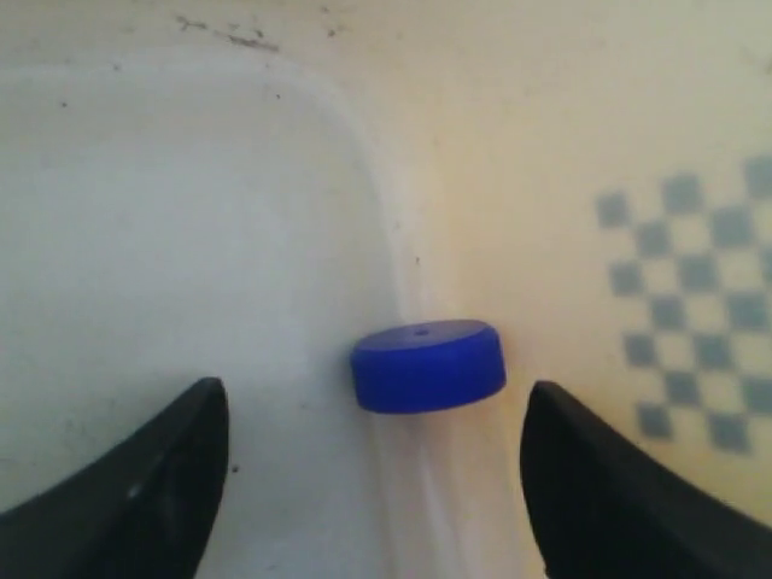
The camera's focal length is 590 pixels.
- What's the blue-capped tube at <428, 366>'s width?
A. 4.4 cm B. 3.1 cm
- B
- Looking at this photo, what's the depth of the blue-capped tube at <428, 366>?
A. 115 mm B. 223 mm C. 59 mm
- A
